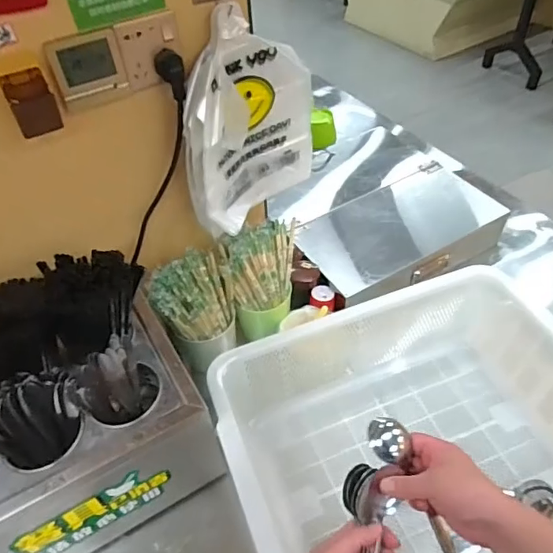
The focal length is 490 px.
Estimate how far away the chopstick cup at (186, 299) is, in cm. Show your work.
Endpoints: (196, 250), (196, 372)
Real span ≈ 22.1 cm
Span in the image = 372 - 250 = 122 px
Depth = focal length × real span / span in the image = 490 × 22.1 / 122 = 88.8 cm
